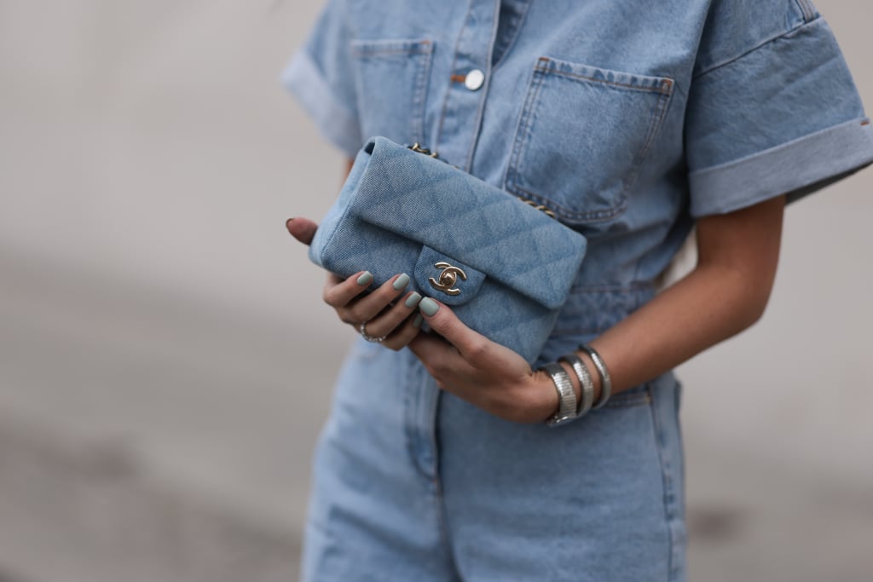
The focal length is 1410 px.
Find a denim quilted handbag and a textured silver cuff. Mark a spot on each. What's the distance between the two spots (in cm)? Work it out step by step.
Denim quilted handbag: at (453, 244), depth ≈ 113.1 cm
Textured silver cuff: at (562, 394), depth ≈ 118.1 cm
Offset in the image plane ≈ 15.5 cm
Depth offset = 118.1 − 113.1 = 5.0 cm
Distance = √(offset in the image plane² + depth offset²) = √(15.5² + 5.0²) = 16.3 cm
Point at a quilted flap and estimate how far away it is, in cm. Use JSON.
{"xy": [467, 221], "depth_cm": 113.1}
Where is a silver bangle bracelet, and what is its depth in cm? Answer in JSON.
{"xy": [603, 375], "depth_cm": 119.5}
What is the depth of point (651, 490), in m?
1.240
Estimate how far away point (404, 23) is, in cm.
125.1
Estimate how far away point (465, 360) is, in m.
1.156
